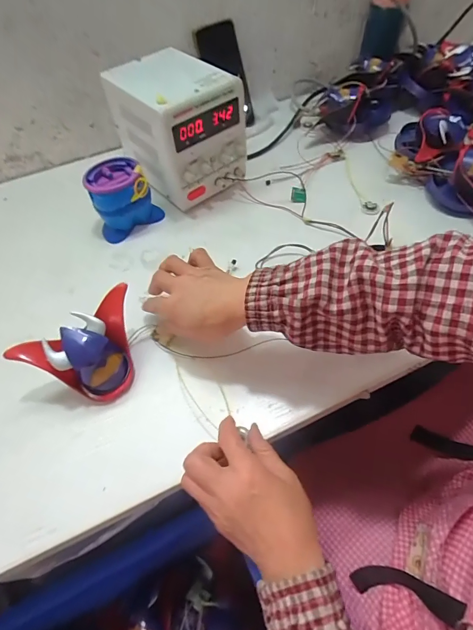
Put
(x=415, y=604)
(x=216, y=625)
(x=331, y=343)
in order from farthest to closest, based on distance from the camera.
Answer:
(x=216, y=625)
(x=415, y=604)
(x=331, y=343)

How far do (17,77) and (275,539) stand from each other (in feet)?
2.27

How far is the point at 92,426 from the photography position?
0.38m

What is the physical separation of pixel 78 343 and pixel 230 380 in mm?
160

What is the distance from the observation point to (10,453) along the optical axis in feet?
1.22

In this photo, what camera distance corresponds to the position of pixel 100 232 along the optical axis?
548 millimetres

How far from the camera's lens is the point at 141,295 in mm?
478

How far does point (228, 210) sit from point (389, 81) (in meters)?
0.40

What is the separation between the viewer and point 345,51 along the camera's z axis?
74.1 cm

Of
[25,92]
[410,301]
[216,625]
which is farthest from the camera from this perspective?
[25,92]

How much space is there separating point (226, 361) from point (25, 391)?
0.22m

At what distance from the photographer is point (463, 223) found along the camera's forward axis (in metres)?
0.53

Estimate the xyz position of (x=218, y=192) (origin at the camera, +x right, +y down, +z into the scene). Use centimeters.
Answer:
(-2.7, -18.9, 57.0)

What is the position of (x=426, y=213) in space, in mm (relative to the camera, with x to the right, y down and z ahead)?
(277, -148, 539)

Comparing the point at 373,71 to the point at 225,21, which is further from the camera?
the point at 373,71

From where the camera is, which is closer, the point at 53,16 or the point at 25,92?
the point at 53,16

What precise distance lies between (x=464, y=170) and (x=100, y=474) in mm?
585

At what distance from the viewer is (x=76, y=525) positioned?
12.94 inches

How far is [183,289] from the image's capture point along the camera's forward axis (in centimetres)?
37.0

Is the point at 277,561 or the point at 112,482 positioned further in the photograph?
the point at 112,482

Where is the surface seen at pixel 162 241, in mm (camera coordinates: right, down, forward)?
(-106, -106, 533)

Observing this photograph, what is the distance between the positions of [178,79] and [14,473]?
50.2 cm

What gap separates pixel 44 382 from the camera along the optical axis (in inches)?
16.00
